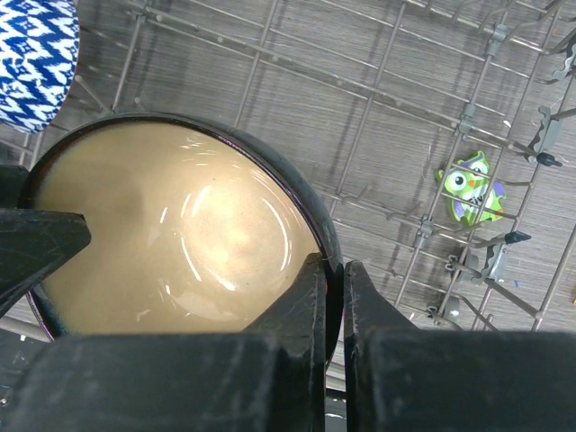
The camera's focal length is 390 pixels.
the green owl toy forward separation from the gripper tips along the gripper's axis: 7.4 inches
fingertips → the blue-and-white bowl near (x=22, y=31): 11.2 inches
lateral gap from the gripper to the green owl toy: Right 4.8 inches
